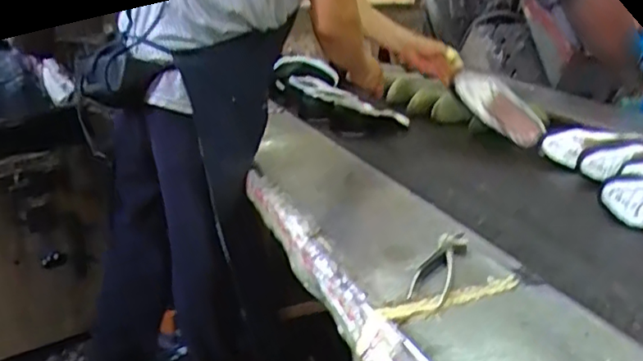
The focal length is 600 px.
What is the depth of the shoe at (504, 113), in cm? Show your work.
Edge pixels: (459, 71), (538, 142)
True size across the view ≈ 24.5 cm
Size in pixels = sqrt((538 - 459)^2 + (142 - 71)^2) = 106 px
Depth = focal length * true size / size in pixels = 600 * 24.5 / 106 = 138.7 cm
